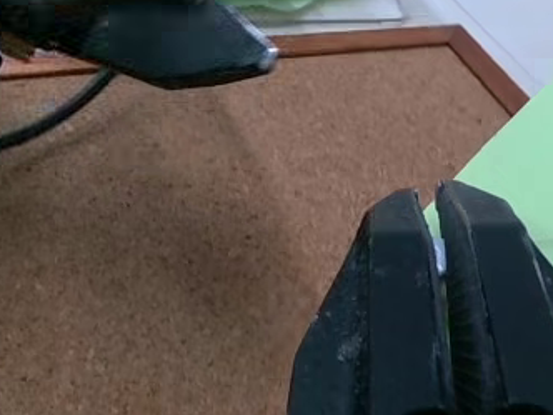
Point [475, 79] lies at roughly 33 cm from the camera.
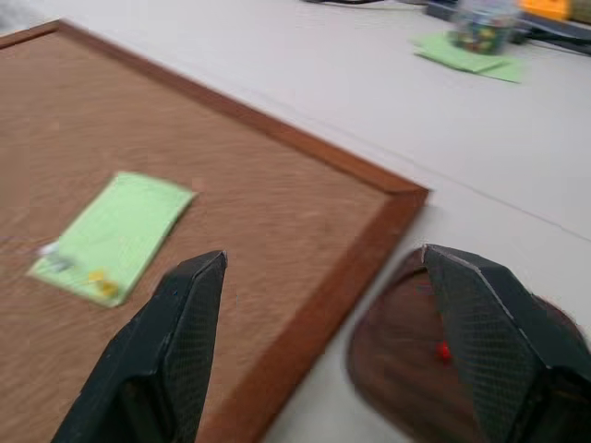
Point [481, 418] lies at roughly 7 cm from the camera.
